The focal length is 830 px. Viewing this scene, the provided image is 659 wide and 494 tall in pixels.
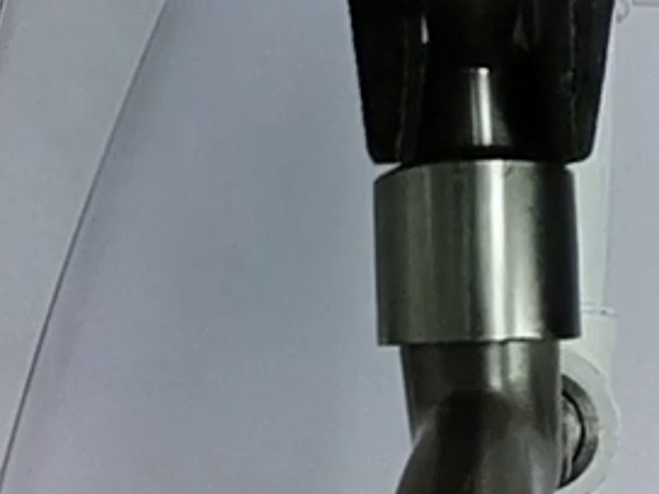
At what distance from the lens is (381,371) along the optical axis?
600mm

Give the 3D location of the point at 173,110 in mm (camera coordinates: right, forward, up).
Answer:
(-142, 739, 122)

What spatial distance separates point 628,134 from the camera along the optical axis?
25.30 inches

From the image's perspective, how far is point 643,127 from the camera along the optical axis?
642mm

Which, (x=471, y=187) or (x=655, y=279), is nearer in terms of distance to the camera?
(x=471, y=187)

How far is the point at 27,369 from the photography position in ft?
2.057

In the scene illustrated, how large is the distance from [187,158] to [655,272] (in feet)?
1.305

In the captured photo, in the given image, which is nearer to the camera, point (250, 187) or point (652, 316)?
point (652, 316)

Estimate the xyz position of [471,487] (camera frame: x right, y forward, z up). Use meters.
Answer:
(0.015, 0.090, -0.027)

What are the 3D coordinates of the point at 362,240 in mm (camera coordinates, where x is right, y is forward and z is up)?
(25, 648, 5)

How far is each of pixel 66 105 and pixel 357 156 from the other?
24.2 centimetres

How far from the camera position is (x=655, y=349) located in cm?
56.5

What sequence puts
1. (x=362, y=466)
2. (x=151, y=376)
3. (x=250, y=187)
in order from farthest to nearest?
(x=250, y=187)
(x=151, y=376)
(x=362, y=466)

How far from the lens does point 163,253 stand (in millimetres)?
678

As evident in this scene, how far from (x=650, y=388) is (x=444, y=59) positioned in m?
0.514

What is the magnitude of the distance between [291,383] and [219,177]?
0.193 metres

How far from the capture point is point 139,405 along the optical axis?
2.050ft

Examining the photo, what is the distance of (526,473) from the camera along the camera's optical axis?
9.6 cm

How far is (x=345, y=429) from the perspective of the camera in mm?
587

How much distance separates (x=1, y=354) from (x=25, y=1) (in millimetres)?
261

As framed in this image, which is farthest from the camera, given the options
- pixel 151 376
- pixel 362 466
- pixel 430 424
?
pixel 151 376
